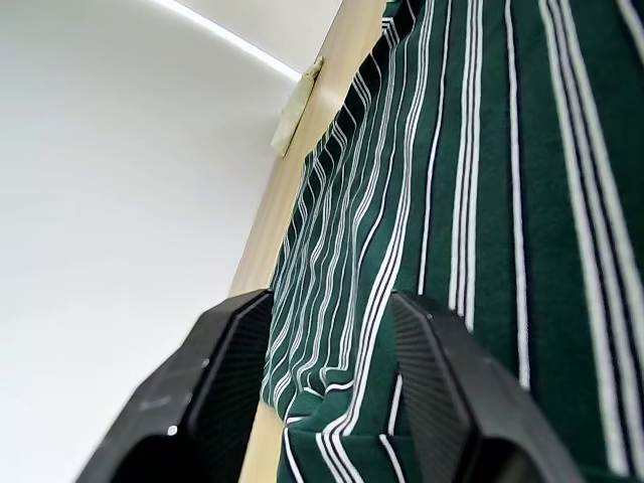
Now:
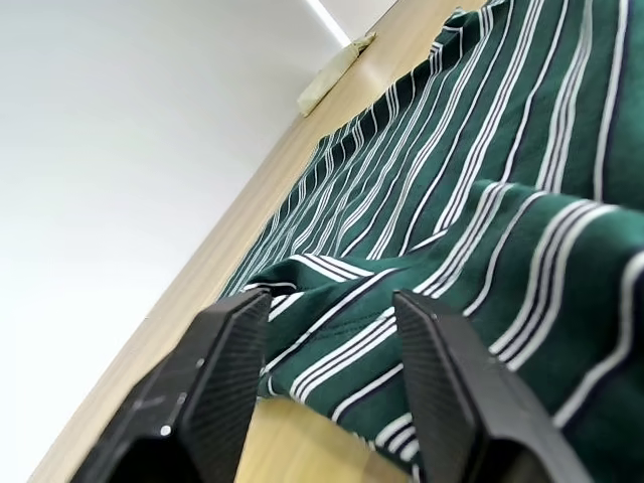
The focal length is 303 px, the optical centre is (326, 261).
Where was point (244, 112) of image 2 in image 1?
[225, 174]
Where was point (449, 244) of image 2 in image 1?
moved
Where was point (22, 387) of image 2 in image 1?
out of view
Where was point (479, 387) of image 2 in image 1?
on the gripper
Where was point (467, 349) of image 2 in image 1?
on the gripper
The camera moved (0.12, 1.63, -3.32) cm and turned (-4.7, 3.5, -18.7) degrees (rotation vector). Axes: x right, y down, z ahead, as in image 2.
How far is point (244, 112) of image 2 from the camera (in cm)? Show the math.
Same point in image 1: (225, 174)
Lens distortion: small
Without the rotation = (225, 174) rotated by (4.7, -3.5, 18.7) degrees = (240, 112)
Disparity in x = 240 - 244 = -4 px, too small to triangulate
Depth ≈ 76.6 cm
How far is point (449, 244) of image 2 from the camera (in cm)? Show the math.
Same point in image 1: it moved, so can't triangulate
Depth ≈ 13.2 cm
